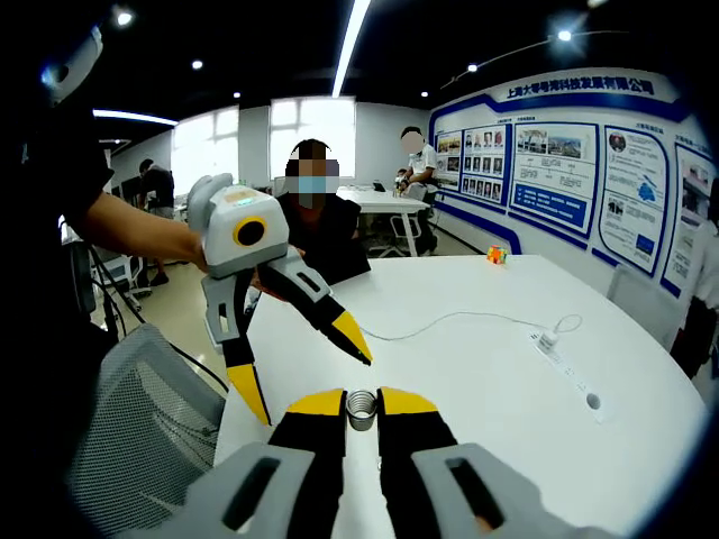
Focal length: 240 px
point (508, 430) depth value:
0.23 meters
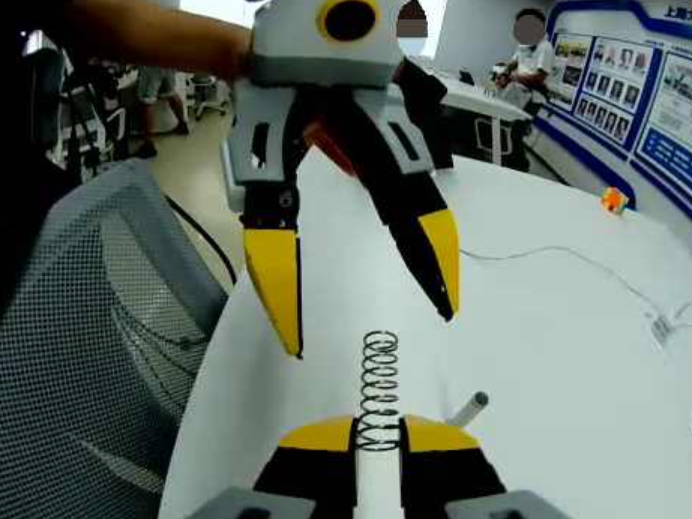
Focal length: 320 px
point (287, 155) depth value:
0.14 meters
